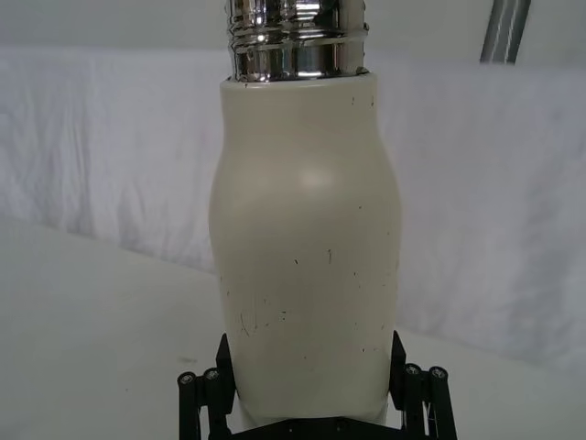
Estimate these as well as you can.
In camera coordinates, the spot at pixel (175, 49) has a depth of 529 millimeters.
The distance from the camera to the spot at pixel (144, 135) is 582 millimeters.
From the camera, the spot at pixel (58, 309) is more distant than the thermos located at (306, 266) by 310 millimeters.
